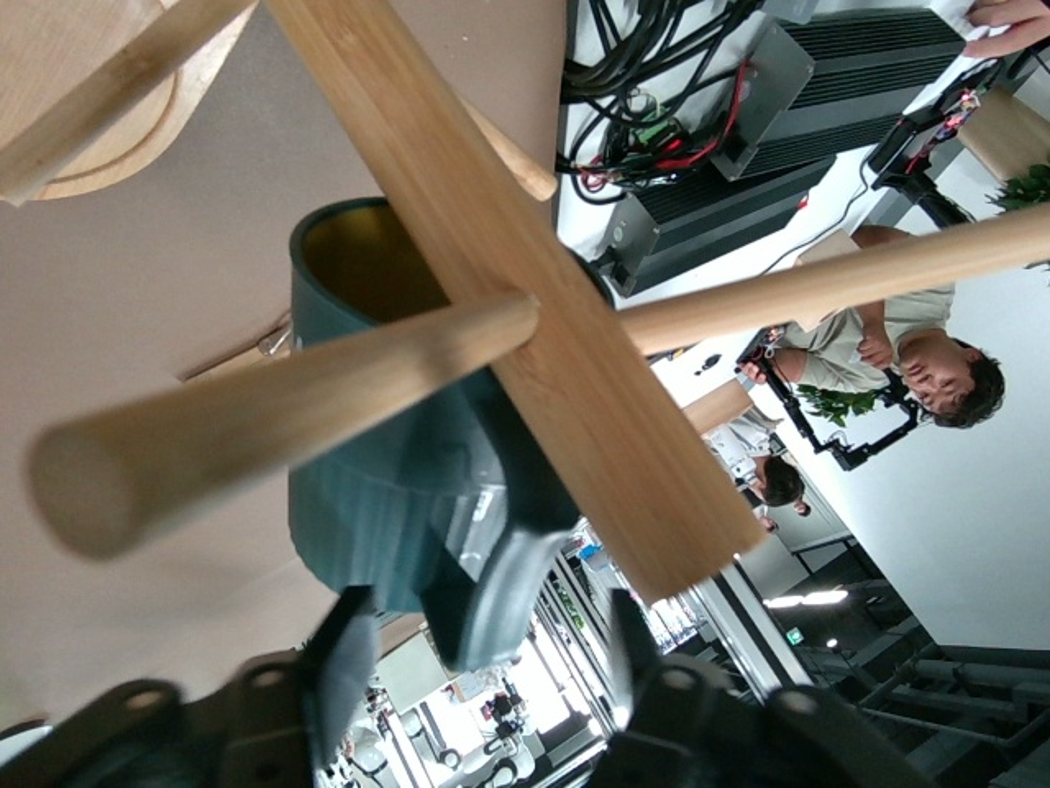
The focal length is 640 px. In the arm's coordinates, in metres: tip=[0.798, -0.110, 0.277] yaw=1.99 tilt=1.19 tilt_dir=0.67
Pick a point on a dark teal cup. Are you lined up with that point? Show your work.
Dark teal cup: pixel (443, 509)
Going straight down, the gripper lands at: (137, 13)
Error right in the picture ≈ 0.007 m
Error up in the picture ≈ 0.029 m (as if seen from straight overhead; perspective puts the point's pixel below the landing spot)
Picture right, in the arm's axes = (cos(yaw), sin(yaw)) = (cos(1.99), sin(1.99)) = (-0.407, 0.913)
Picture up, in the arm's axes = (-sin(yaw), cos(yaw)) = (-0.913, -0.407)
Move = error right × picture right + error up × picture up = 0.007 × (-0.407, 0.913) + 0.029 × (-0.913, -0.407) = (-0.029, -0.005) m
Goal = tip + move = (0.798, -0.110) + (-0.029, -0.005) = (0.769, -0.115) m
Length of the move = √((-0.029)² + (-0.005)²) = 0.029 m
Lined up (within 0.02 m)? 0.029 ≥ 0.02, so no
